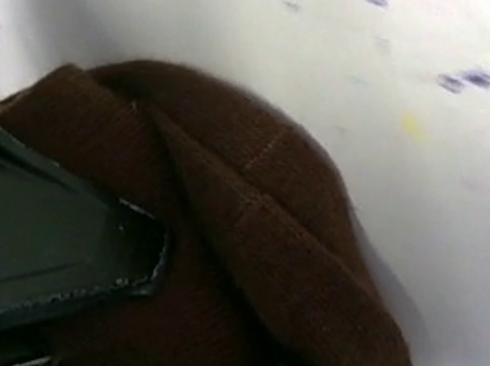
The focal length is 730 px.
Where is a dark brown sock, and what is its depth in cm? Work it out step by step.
Pixel: (267, 265)
Edge pixels: (51, 341), (364, 267)
Apparent size = √((364 − 51)² + (341 − 267)²) = 322 px
Physical size ≈ 5.2 cm
Distance = focal length × physical size / apparent size = 730 × 5.2 / 322 = 11.8 cm
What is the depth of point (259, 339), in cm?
12.2
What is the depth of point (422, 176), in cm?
10.5
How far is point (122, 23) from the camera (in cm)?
12.8
